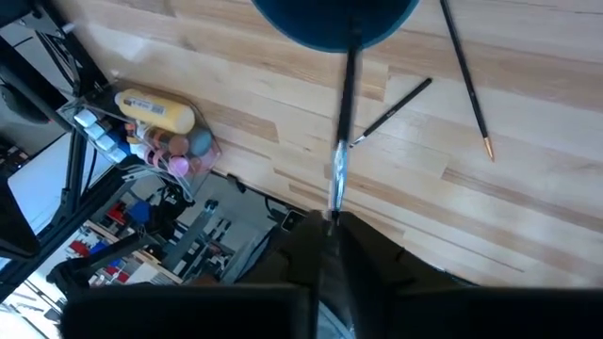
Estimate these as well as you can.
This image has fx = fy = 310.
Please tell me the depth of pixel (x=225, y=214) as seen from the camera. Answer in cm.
Roughly 384.1 cm.

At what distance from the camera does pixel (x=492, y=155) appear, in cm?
Roughly 29.2 cm.

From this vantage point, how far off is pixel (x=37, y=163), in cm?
Roughly 375.1 cm.

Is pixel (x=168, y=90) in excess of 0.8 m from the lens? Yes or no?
No.

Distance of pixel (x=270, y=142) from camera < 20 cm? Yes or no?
No.

